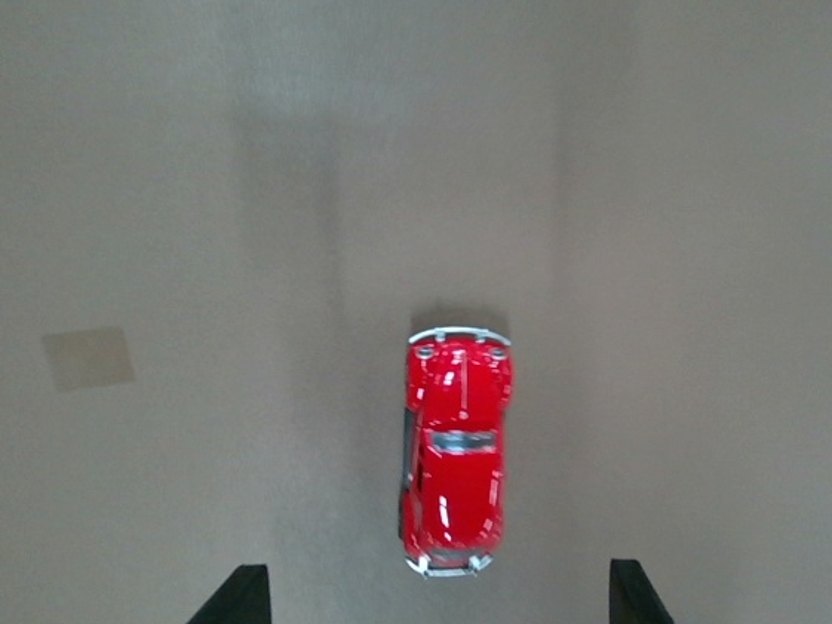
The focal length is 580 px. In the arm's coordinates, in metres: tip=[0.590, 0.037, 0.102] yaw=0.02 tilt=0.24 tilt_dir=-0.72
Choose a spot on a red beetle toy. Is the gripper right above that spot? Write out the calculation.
Red beetle toy: at (454, 454)
Going straight down, the gripper lands at: (423, 471)
Error right in the picture ≈ 0.012 m
Error up in the picture ≈ 0.008 m
Picture right, in the arm's axes = (cos(yaw), sin(yaw)) = (cos(0.02), sin(0.02)) = (1.000, 0.020)
Picture up, in the arm's axes = (-sin(yaw), cos(yaw)) = (-0.020, 1.000)
Move = error right · picture right + error up · picture up = 0.012 · (1.000, 0.020) + 0.008 · (-0.020, 1.000) = (0.012, 0.008) m
New position = tip + move = (0.590, 0.037) + (0.012, 0.008) = (0.602, 0.045) m
Length of the move = √(0.012² + 0.008²) = 0.014 m
Lined up (within 0.02 m)? 0.014 < 0.02, so yes
